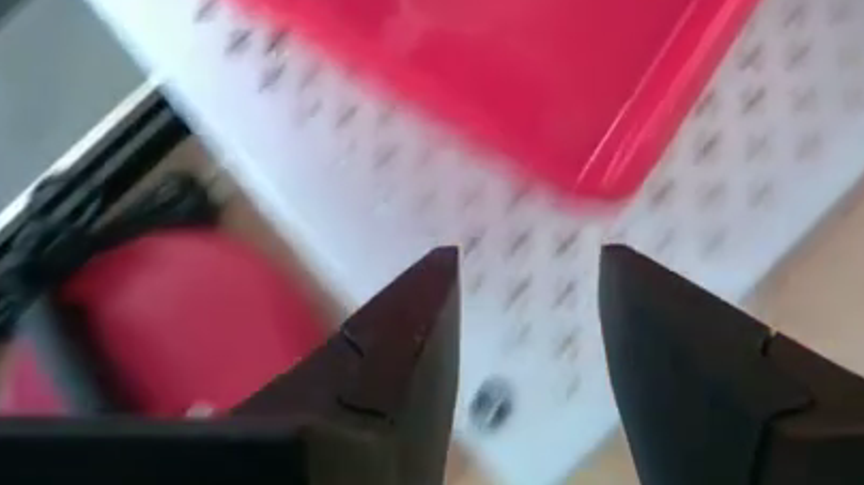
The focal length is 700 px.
What's the forward offset of the white rack seen at (719, 221) from the fingertips along the tool axis (cm)? Round it. -> 4 centimeters
For this frame, decide whether the end effector is aligned with the white rack seen at (719, 221) to within 2.7 centimeters. (yes/no) -> no
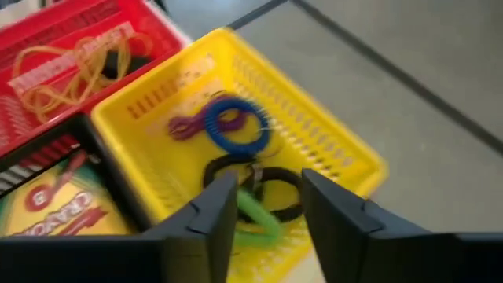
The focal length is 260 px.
What's the forward offset of the yellow plastic basket seen at (330, 149) from the fingertips along the tool axis (cm)? Round it. -> 6 centimeters
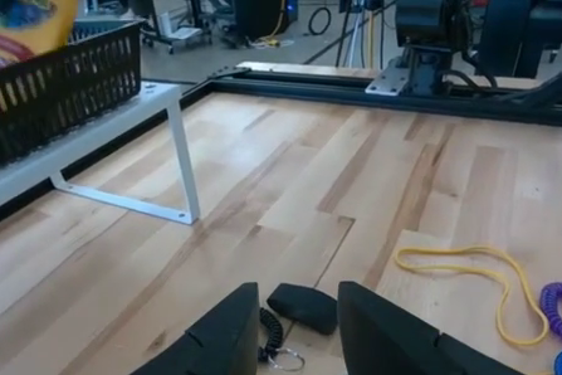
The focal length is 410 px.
What's the forward offset of the tiny black block seen at (304, 307) from the fingertips along the tool axis (cm)? Round it. -> 16 centimeters
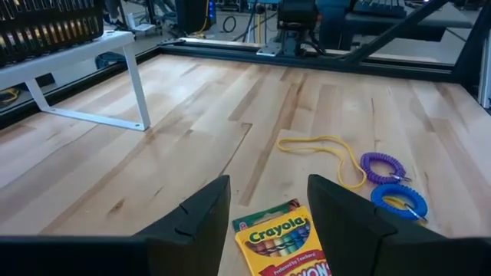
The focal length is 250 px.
What's the forward offset of the purple coil seen at (383, 165) from the fingertips along the tool axis (cm)? Round it. -> 17 centimeters
